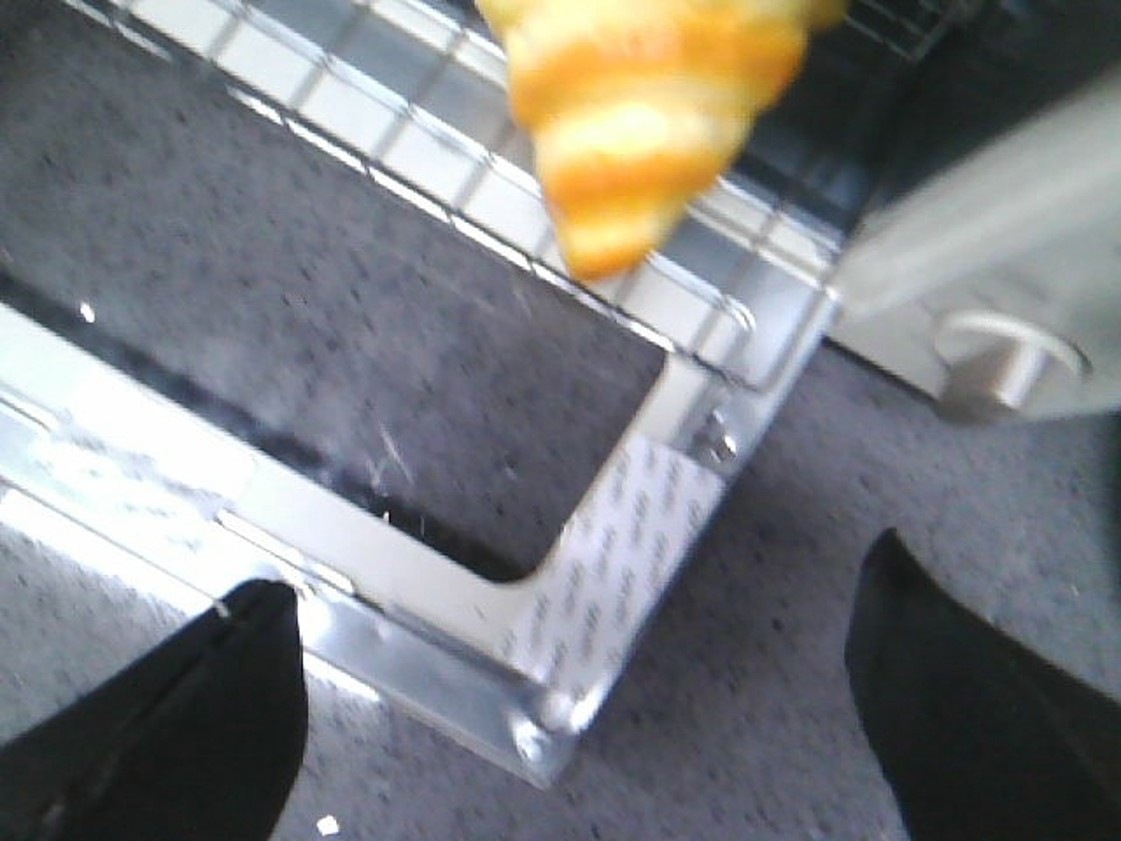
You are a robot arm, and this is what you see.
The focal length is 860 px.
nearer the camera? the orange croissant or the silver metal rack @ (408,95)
the orange croissant
